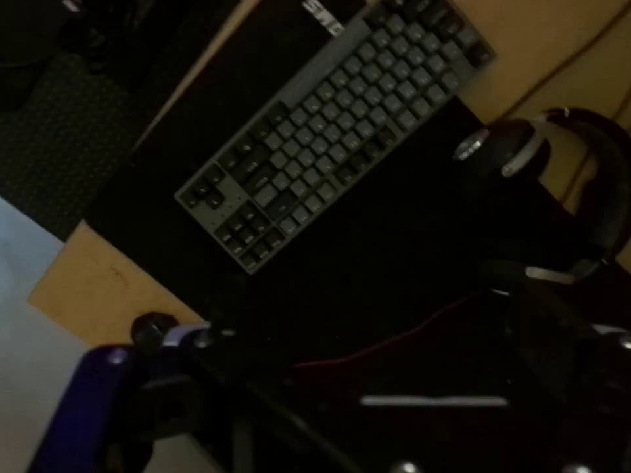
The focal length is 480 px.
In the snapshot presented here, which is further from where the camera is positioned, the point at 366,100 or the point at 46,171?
the point at 46,171

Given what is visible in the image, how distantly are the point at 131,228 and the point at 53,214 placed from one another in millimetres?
1029

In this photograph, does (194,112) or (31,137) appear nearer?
(194,112)

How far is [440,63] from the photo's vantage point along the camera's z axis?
506mm

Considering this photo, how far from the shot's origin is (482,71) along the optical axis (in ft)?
1.77

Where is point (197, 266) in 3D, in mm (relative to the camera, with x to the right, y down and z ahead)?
(-148, 37, 595)

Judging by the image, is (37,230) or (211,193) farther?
(37,230)

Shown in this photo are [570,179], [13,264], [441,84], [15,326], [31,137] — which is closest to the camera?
[441,84]

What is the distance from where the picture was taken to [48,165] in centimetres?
138.5

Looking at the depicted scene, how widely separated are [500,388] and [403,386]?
0.13m

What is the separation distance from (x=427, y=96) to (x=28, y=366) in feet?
3.07

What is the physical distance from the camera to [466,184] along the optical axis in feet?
1.62

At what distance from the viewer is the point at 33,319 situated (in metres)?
1.08

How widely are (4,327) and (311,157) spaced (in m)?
0.86

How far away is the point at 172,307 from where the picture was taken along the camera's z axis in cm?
61.3

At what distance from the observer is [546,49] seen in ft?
1.76

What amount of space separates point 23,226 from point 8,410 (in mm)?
679

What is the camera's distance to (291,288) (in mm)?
608

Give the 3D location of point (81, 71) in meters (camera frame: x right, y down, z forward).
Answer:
(-0.648, -0.457, 1.302)

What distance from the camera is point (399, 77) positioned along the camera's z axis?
512 millimetres

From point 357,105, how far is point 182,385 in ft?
1.50

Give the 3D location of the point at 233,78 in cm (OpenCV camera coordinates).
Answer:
(-9.1, -17.6, 53.2)

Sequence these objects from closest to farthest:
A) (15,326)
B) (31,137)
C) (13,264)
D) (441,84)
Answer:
(441,84), (15,326), (13,264), (31,137)
